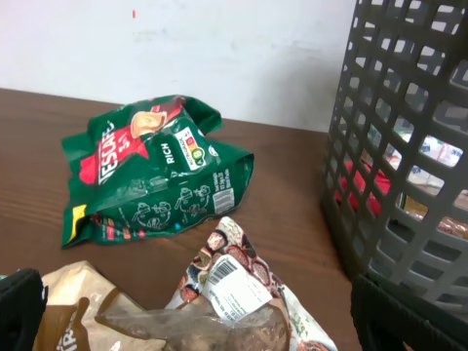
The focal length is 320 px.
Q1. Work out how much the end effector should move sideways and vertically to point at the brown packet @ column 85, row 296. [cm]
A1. left: 7.9 and down: 10.3

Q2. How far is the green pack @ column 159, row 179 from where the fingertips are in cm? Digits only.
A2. 21.5

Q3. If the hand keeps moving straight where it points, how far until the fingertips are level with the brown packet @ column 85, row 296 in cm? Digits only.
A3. 9.2

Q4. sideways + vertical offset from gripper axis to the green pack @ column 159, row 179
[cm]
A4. left: 3.7 and down: 6.5

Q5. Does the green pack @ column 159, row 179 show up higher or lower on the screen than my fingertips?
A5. higher

